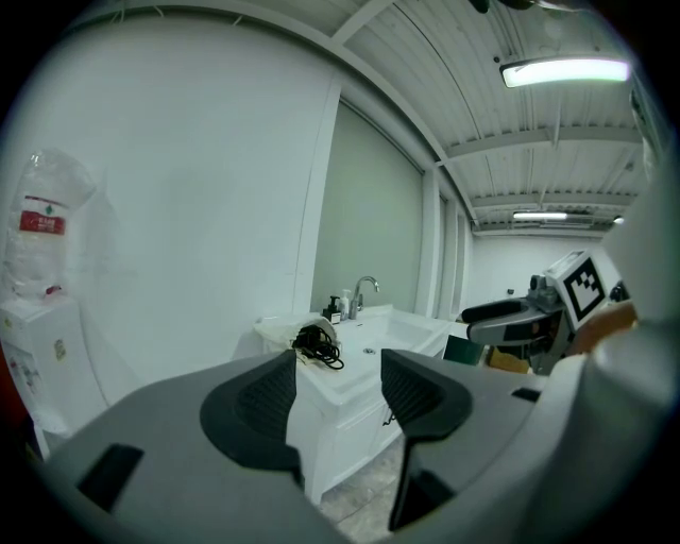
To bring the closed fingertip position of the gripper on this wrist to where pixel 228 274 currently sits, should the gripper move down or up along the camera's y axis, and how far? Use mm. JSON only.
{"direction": "up", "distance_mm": 43}

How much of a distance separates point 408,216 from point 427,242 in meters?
0.477

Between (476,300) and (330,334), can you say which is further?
(476,300)

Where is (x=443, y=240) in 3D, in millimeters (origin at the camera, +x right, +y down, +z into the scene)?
(1826, -559, 2536)

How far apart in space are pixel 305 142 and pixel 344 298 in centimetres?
88.7

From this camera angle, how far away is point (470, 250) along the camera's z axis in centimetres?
346.4

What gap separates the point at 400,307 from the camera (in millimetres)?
1692

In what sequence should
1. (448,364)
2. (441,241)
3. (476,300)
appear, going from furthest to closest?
(476,300), (441,241), (448,364)

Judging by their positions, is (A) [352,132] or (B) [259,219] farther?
(A) [352,132]

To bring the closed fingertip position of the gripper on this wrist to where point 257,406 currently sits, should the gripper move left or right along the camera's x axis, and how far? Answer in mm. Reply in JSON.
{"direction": "left", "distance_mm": 44}

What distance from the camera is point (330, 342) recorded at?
53.1cm

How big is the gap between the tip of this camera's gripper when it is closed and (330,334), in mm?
461

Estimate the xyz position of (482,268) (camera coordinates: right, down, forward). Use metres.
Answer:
(3.669, -0.097, 3.340)

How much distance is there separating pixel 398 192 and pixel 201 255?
1.773 m

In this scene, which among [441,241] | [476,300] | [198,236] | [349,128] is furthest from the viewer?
[476,300]

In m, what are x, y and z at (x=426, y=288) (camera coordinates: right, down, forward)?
(1.090, 0.209, 1.888)

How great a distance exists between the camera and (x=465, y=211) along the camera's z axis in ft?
9.853

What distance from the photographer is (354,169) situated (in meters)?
1.151

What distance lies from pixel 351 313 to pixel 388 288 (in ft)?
2.363

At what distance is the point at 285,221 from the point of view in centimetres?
70.7

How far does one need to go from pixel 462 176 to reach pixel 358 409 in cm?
342.2

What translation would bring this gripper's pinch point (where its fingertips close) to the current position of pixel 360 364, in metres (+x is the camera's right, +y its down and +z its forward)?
(0.081, 0.363, 0.545)

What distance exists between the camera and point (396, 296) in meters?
1.630

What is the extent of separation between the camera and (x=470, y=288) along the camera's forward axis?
3518 mm

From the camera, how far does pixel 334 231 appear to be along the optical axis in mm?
1056

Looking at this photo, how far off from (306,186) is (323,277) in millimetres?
551
